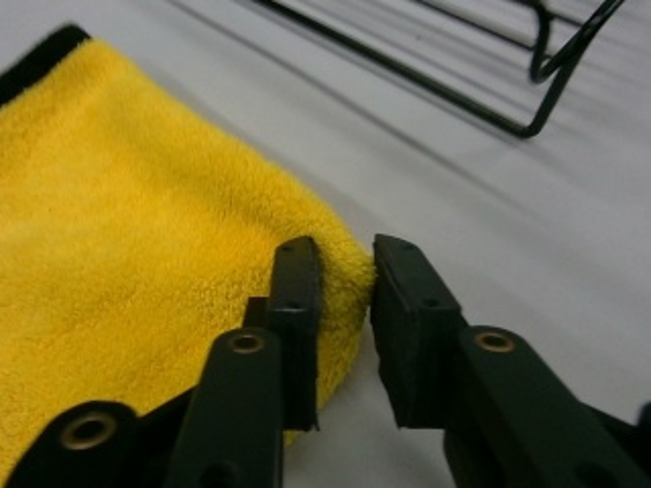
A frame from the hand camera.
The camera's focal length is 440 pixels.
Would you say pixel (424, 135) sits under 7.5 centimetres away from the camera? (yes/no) No.
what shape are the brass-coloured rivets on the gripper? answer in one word round
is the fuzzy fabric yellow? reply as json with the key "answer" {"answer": "yes"}
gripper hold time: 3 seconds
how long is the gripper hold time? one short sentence the gripper hold time is 3 seconds.
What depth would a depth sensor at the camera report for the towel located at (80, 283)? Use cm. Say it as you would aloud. Eleven centimetres.
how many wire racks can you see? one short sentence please there is one wire rack.
